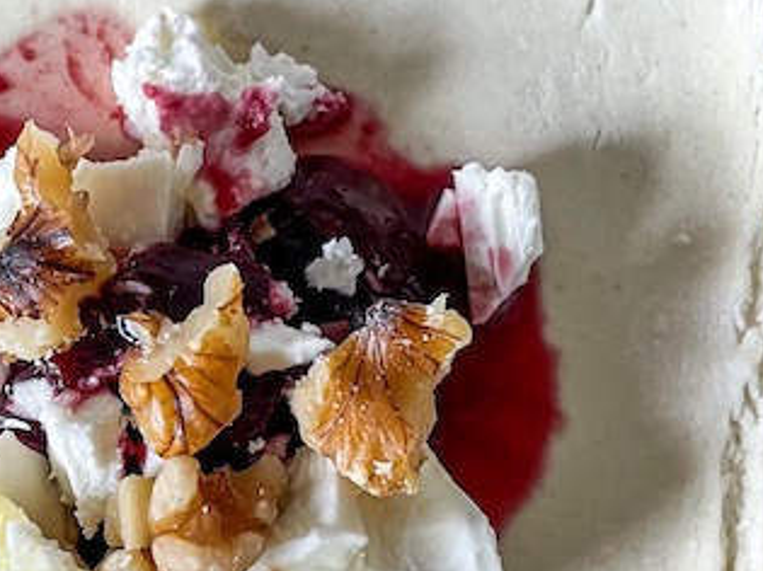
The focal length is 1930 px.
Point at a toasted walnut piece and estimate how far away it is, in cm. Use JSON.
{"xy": [42, 255], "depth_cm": 18.7}
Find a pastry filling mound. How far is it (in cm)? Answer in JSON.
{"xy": [173, 398], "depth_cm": 18.5}
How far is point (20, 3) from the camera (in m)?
0.209
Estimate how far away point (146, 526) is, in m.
0.189
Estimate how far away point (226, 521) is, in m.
0.189
